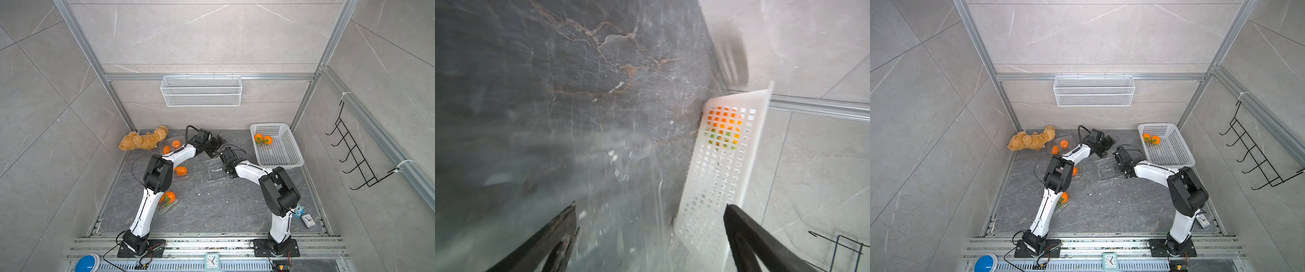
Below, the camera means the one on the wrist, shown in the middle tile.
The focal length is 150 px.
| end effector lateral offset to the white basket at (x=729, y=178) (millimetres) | right: 130 |
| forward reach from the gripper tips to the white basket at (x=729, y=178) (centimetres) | 13.1 |
